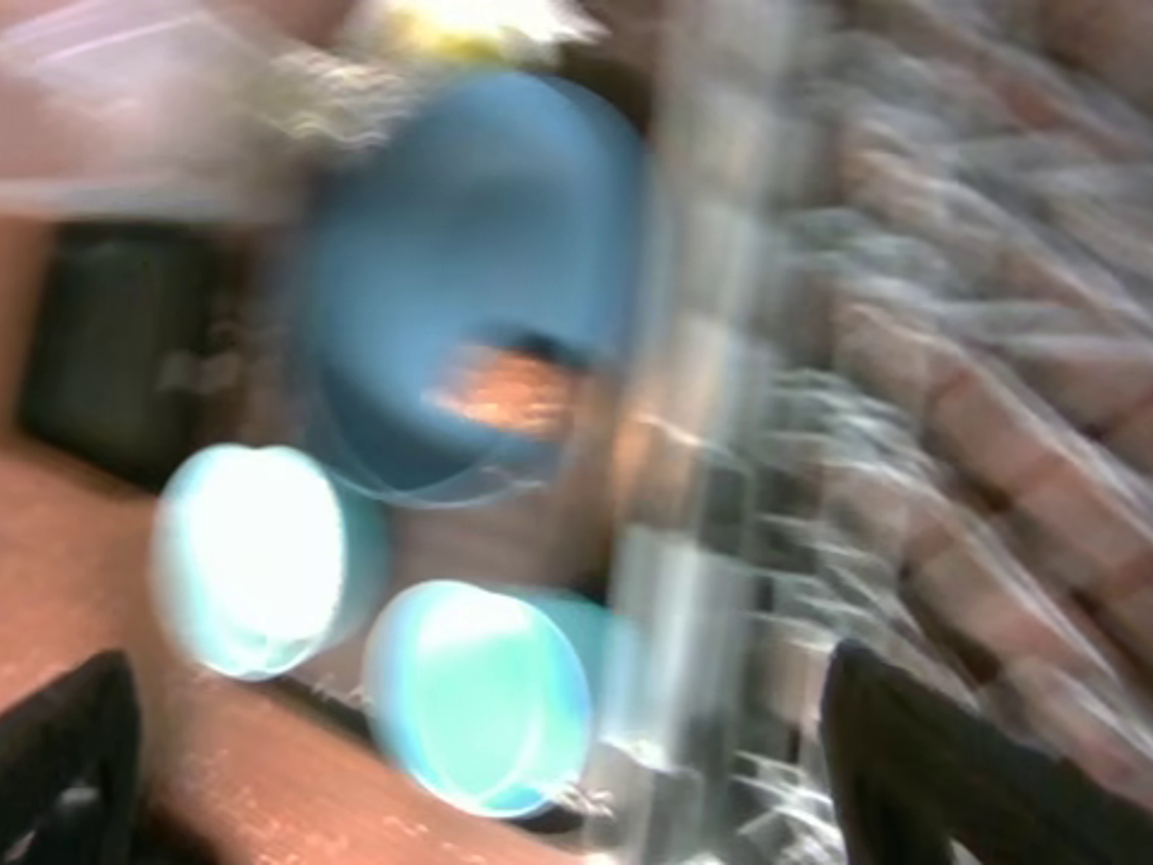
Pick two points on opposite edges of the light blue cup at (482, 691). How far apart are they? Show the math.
Physical size ~ 7.7 cm
Endpoints: (452, 802), (510, 591)
Size in the image = sqrt((510 - 452)**2 + (802 - 591)**2) = 219 px
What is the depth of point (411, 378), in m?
0.424
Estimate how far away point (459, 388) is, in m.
0.404
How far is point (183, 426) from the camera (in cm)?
54.7
